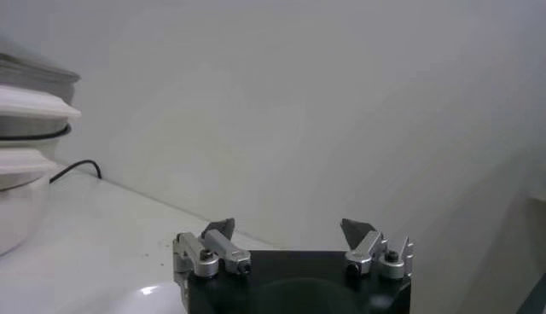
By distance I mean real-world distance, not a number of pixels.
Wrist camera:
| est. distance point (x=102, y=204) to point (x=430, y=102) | 0.640m |
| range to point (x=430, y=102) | 0.520m |
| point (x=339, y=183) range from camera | 0.559m |
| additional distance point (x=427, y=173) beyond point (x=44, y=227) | 0.138m |
